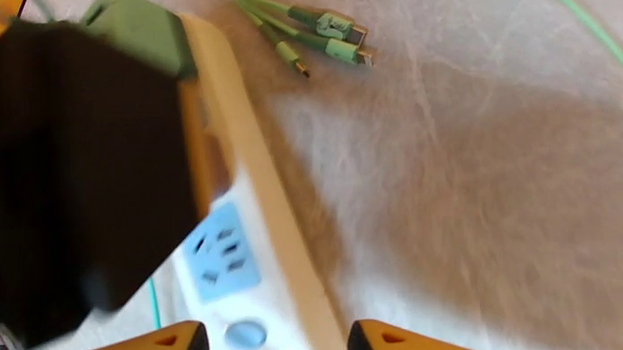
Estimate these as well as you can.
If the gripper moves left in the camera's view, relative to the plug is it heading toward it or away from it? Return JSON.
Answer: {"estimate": "toward it"}
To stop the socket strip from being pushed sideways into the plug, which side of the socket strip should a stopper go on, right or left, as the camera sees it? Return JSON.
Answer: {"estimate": "left"}
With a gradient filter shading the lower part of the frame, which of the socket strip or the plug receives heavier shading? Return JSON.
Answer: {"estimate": "the socket strip"}
